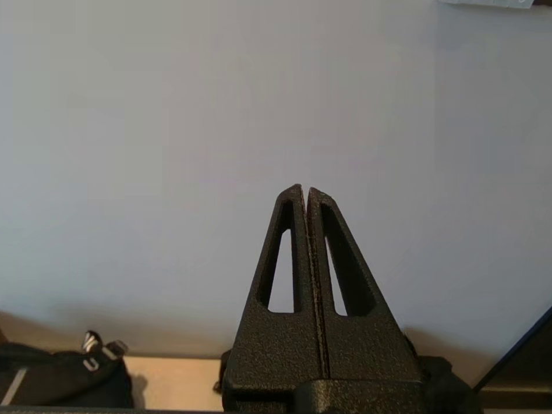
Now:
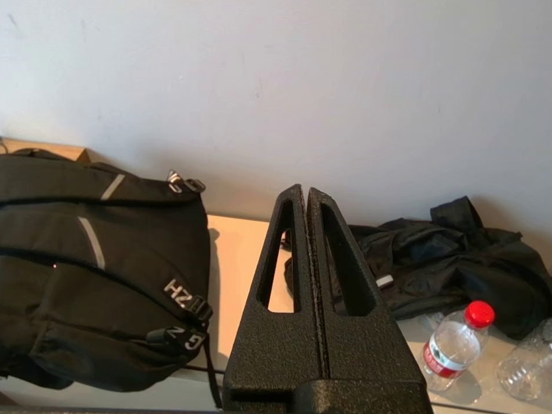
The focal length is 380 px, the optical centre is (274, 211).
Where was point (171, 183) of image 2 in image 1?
[86, 354]
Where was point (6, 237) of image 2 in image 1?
out of view
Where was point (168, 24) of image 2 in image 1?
[72, 203]
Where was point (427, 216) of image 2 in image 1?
hidden
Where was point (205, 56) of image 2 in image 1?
[117, 228]
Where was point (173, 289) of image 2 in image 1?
out of view
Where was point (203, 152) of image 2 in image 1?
[123, 306]
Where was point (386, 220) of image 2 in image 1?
hidden
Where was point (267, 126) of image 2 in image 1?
[192, 284]
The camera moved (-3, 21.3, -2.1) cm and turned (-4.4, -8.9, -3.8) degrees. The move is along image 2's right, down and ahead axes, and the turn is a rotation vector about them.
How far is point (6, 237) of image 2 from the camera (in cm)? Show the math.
Match in image 1: out of view, so can't triangulate
Depth ≈ 45.8 cm
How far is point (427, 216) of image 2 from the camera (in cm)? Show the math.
Match in image 1: hidden, so can't triangulate
Depth ≈ 75.5 cm
